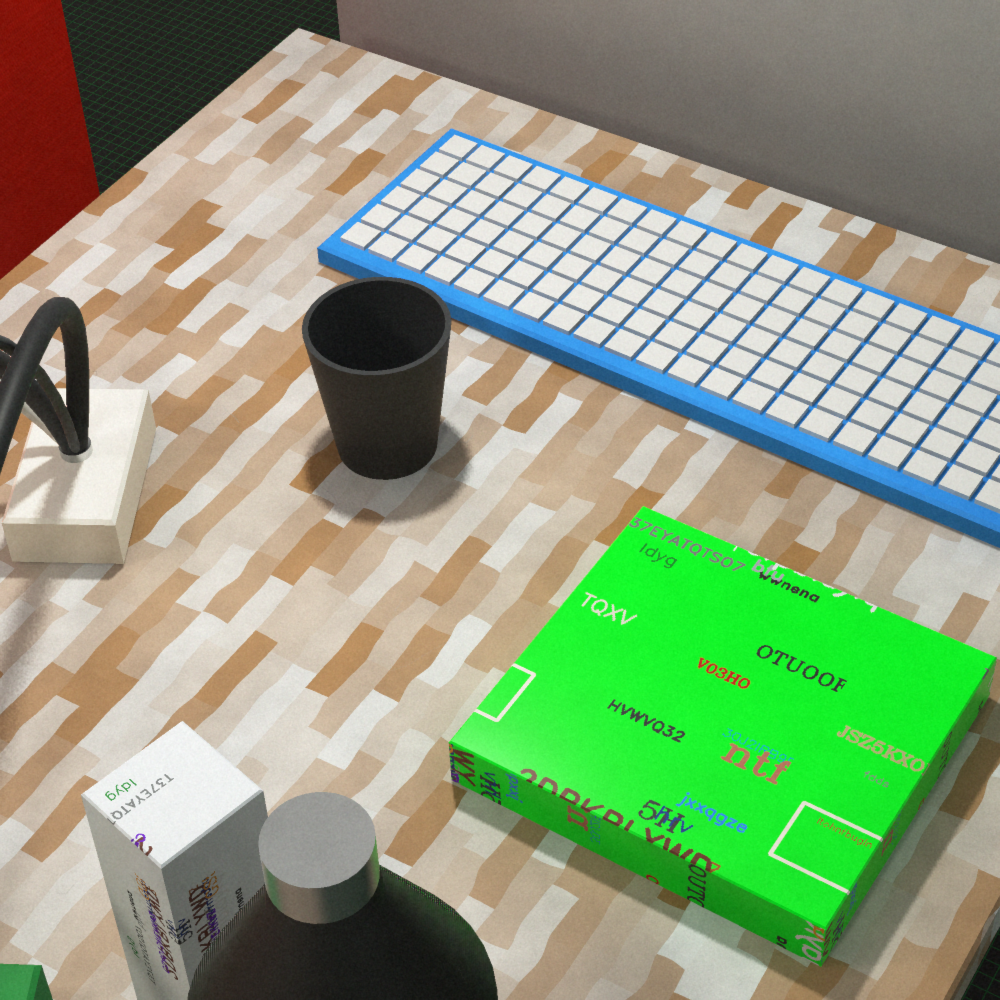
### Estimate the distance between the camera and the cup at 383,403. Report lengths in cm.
104.0

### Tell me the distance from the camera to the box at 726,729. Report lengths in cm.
93.5

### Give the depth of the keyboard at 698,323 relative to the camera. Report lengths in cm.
113.9

